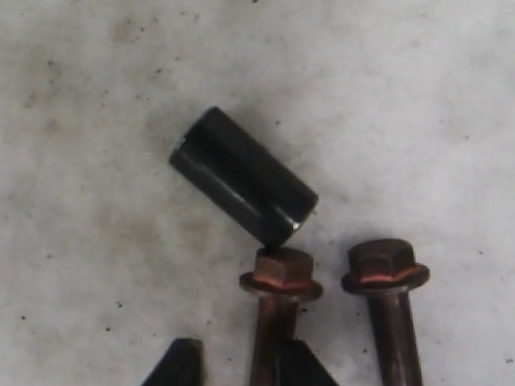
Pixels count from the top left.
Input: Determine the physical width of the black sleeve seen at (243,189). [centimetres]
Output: 1.8 centimetres
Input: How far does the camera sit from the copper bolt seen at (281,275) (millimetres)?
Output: 122 millimetres
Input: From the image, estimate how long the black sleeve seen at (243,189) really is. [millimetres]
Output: 35 millimetres
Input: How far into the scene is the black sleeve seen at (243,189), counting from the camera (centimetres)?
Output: 12.1 centimetres
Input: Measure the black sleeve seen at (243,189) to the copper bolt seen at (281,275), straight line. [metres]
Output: 0.022 metres
